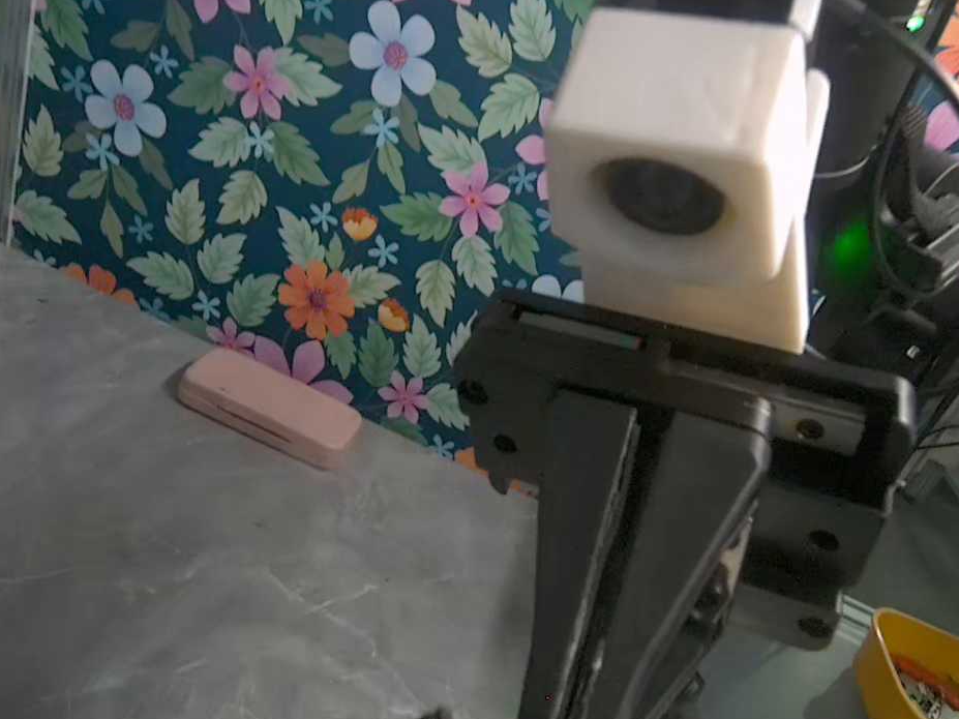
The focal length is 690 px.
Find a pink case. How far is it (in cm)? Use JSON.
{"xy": [268, 409], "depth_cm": 66.2}
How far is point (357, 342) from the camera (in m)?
0.81
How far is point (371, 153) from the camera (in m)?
0.73
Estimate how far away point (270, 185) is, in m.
0.75
